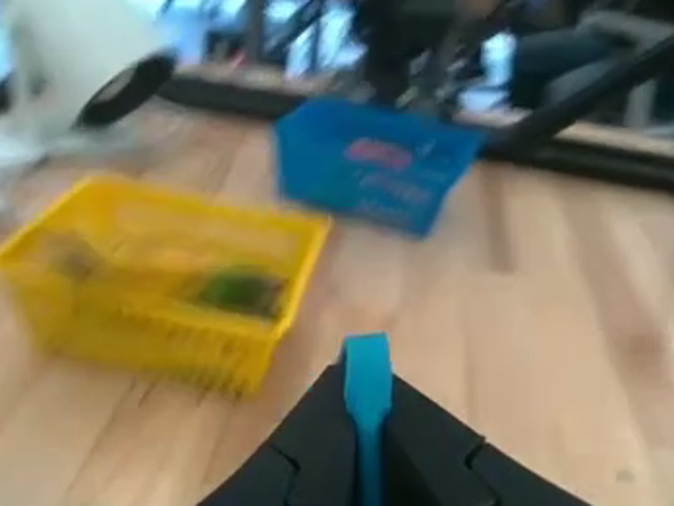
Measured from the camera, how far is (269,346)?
0.287 metres

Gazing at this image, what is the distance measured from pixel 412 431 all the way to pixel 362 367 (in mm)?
17

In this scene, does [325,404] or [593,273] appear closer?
[325,404]

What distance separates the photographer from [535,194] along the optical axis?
0.605 meters

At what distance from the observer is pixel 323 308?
39.9cm

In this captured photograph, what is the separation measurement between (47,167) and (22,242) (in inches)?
9.03

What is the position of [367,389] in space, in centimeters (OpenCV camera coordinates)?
(0.4, 2.0, 8.9)

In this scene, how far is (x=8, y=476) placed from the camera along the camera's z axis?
0.844 ft

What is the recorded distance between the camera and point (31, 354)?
0.323m

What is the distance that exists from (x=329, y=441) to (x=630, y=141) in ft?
2.459

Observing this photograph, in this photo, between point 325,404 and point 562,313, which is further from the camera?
point 562,313

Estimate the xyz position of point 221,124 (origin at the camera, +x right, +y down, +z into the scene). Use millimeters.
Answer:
(-122, -133, 652)

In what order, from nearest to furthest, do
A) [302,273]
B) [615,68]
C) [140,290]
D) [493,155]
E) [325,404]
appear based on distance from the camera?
[325,404] < [140,290] < [302,273] < [615,68] < [493,155]

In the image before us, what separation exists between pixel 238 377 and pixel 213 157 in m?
0.316

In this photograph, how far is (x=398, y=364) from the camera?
362 mm

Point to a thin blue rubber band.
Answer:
(367, 393)

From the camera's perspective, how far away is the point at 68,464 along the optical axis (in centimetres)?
26.8

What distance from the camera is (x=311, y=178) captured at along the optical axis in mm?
497
